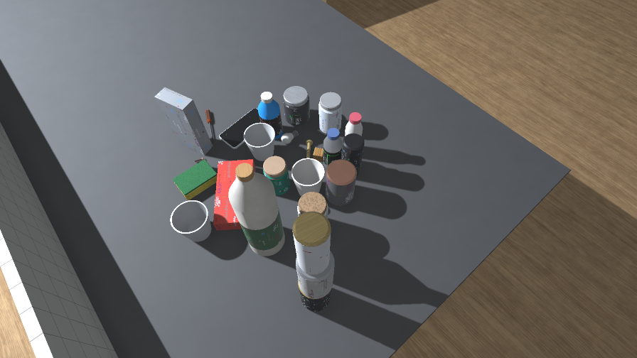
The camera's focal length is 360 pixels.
Between the bottle at (257, 210) and the jar at (277, 174), the one closer to the camera is the bottle.
Seen from the camera, the cup at (191, 220) lies at a depth of 903 millimeters.
The can at (353, 150) has a depth from the camera of 870 millimeters.
